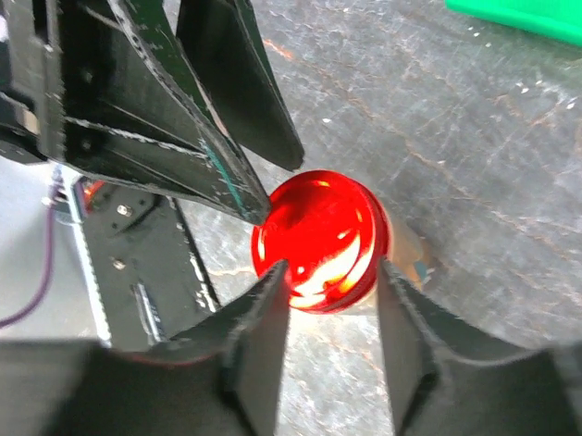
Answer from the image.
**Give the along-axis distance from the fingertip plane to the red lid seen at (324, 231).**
roughly 2.5 centimeters

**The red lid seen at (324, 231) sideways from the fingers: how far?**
0.4 centimeters left

